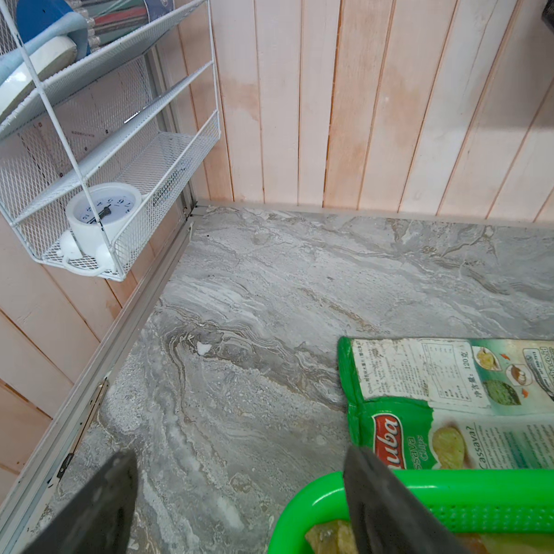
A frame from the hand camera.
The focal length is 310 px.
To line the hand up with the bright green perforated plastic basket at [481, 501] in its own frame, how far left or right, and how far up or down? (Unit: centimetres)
16.1 cm right and 12.8 cm down
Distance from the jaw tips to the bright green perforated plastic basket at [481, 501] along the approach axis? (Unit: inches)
2.4 in
